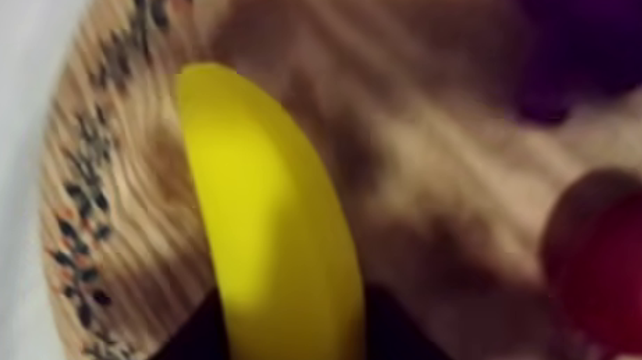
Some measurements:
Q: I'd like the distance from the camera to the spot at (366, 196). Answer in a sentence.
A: I'd say 169 millimetres.
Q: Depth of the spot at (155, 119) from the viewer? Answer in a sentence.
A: Its depth is about 173 millimetres.
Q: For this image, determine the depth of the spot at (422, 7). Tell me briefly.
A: Maybe 164 millimetres.
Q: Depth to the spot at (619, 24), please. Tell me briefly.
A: Around 115 millimetres.
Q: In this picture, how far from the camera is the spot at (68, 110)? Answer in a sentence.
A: Its depth is about 174 millimetres.
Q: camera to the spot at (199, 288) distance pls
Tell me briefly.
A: 176 millimetres or so.
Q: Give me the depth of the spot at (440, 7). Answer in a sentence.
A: Its depth is about 163 millimetres.
